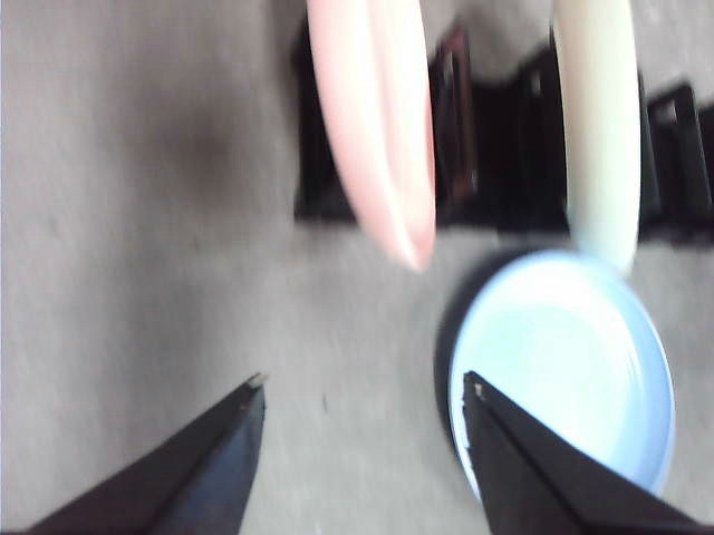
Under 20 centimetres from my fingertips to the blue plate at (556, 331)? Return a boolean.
False
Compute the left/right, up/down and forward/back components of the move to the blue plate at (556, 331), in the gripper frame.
Right by 14.6 centimetres; down by 11.2 centimetres; forward by 24.5 centimetres
